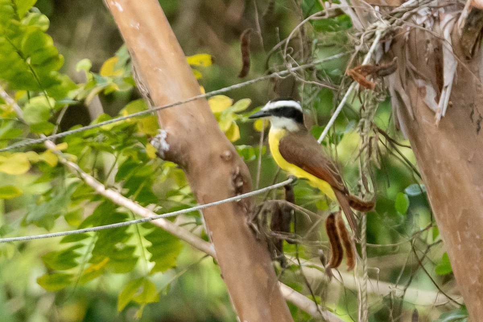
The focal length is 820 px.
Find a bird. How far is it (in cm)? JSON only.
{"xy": [306, 155], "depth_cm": 114.7}
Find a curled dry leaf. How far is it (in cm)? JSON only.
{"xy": [346, 243], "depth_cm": 100.7}
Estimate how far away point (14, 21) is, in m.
1.213
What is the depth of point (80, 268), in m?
1.361
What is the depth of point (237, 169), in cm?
116.0
